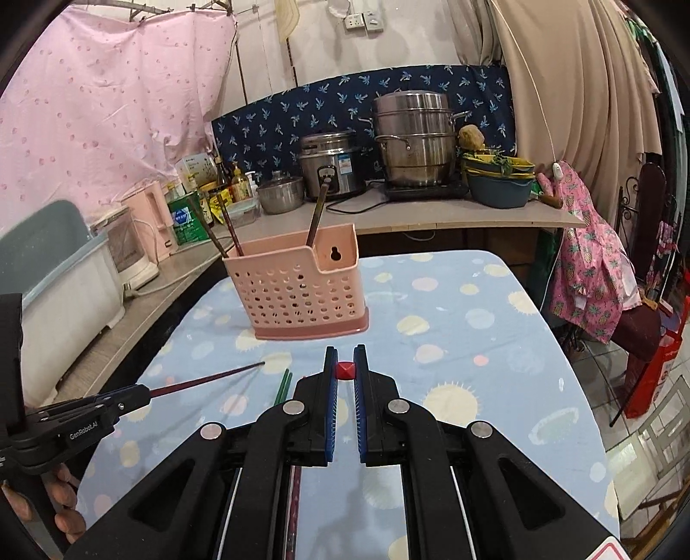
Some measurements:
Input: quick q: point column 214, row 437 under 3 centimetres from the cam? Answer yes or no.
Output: no
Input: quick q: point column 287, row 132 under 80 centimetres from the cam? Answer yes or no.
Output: no
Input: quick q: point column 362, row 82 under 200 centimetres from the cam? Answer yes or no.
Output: yes
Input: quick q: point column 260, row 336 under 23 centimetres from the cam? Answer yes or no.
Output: no
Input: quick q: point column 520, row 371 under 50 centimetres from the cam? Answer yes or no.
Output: yes
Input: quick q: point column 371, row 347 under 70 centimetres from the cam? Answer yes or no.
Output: yes
